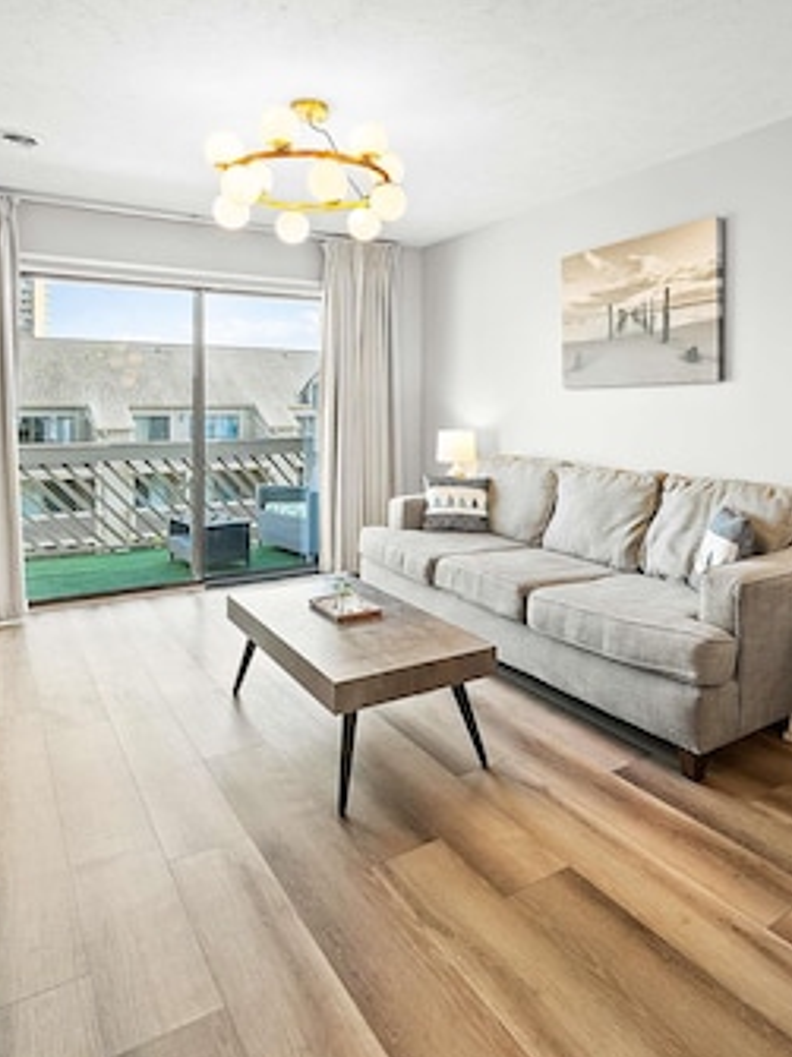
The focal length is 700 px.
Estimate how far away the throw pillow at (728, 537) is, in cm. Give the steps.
Edges: (742, 511), (693, 578)
True size ~ 33.1 cm
Size in the image = sqrt((742 - 693)**2 + (578 - 511)**2) = 83 px
Depth = focal length * true size / size in the image = 700 * 33.1 / 83 = 279.2 cm
